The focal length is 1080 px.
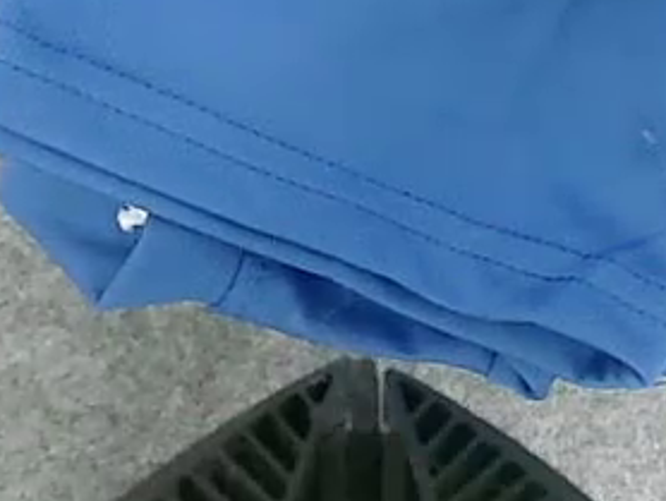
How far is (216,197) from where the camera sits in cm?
20.0

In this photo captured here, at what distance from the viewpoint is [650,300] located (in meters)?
0.19

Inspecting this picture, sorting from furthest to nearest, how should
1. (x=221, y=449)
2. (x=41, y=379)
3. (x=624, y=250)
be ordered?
1. (x=41, y=379)
2. (x=624, y=250)
3. (x=221, y=449)

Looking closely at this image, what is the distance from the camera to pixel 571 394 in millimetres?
293

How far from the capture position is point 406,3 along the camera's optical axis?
0.20 m

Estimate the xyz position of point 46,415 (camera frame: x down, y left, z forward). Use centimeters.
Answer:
(4.1, 7.0, 27.9)

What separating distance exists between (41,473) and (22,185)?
0.09 meters

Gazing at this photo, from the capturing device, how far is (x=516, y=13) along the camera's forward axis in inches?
8.01

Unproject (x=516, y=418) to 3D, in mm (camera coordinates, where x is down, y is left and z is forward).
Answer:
(46, -50, 293)

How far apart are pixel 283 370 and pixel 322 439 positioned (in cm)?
16.2

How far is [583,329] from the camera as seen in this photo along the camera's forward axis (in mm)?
188

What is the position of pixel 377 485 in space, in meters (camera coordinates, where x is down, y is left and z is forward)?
(0.028, -0.005, 0.128)

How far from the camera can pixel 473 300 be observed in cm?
19.9

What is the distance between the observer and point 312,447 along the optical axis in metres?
0.12

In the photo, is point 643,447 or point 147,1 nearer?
point 147,1

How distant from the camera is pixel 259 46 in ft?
0.66

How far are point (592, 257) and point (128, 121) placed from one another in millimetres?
88

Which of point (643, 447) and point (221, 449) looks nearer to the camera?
point (221, 449)

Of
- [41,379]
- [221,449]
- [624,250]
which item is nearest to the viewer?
[221,449]

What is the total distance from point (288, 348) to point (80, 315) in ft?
0.17

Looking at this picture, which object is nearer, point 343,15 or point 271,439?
point 271,439

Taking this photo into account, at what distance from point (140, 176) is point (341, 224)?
37mm

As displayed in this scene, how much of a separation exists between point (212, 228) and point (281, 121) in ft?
0.08
